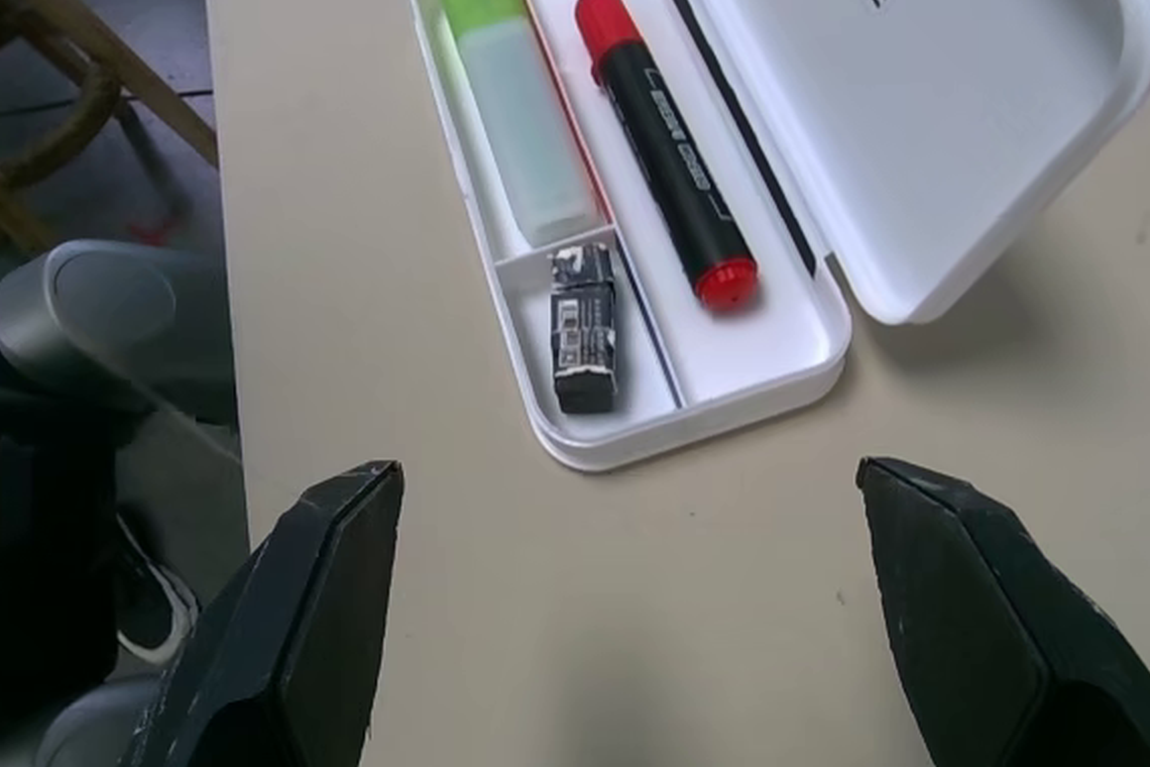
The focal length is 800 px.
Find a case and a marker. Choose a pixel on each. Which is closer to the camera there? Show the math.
Case: at (890, 112), depth: about 18.7 cm
Marker: at (711, 247), depth: about 21.3 cm
Compare the depths: 18.7 < 21.3
Answer: case
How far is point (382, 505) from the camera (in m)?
0.113
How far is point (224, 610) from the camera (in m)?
0.085
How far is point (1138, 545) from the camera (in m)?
0.180
